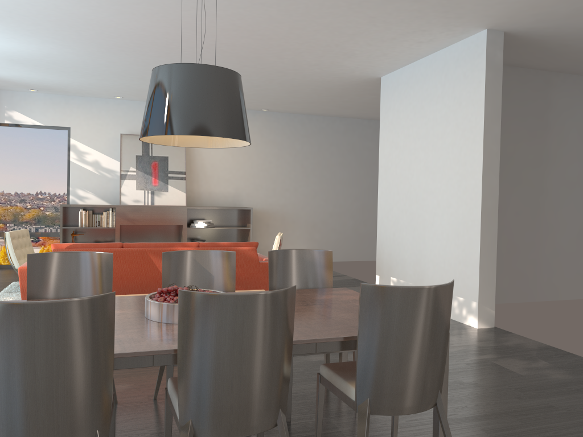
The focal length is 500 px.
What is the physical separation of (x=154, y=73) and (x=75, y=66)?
5.44m

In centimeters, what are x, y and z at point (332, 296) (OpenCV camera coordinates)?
(26, 52, 318)

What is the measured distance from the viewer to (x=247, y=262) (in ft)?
17.8

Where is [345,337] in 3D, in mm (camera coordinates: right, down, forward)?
(240, 549, 2252)

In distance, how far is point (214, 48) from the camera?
20.1ft

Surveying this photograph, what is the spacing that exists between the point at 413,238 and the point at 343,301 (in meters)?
3.73

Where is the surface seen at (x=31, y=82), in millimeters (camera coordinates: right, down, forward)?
(-4221, -2143, 8200)

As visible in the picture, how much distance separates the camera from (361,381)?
7.21 feet

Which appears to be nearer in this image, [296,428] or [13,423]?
[13,423]

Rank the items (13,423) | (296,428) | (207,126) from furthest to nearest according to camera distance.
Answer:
(296,428)
(207,126)
(13,423)

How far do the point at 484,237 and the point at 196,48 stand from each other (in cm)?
401

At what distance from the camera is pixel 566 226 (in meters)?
7.05

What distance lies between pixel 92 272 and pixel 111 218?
20.1 ft

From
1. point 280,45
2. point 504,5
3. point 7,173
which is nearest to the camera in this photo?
point 504,5

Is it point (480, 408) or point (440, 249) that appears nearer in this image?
point (480, 408)

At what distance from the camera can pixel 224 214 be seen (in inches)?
397

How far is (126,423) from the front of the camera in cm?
292

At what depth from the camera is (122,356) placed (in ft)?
6.39

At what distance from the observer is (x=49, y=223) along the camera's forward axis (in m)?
9.26

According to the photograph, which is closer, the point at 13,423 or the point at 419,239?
the point at 13,423

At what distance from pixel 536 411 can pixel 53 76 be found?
771 centimetres

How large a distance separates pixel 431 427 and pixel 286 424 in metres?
1.27

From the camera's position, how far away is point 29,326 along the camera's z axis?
1640 millimetres
